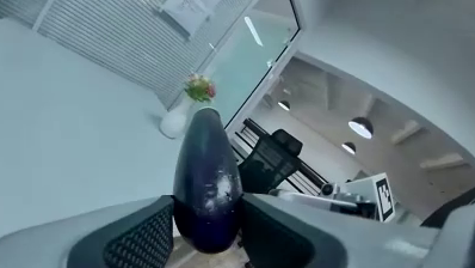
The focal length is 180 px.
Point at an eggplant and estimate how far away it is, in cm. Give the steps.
Location: (208, 175)
Edges: (174, 180), (240, 180)
Apparent size = 240 − 174 = 66 px
True size ≈ 4.0 cm
Depth = focal length × true size ÷ apparent size = 180 × 4.0 ÷ 66 = 10.9 cm
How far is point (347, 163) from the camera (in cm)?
500.2
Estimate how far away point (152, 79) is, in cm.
129.8
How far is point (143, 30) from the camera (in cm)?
107.7
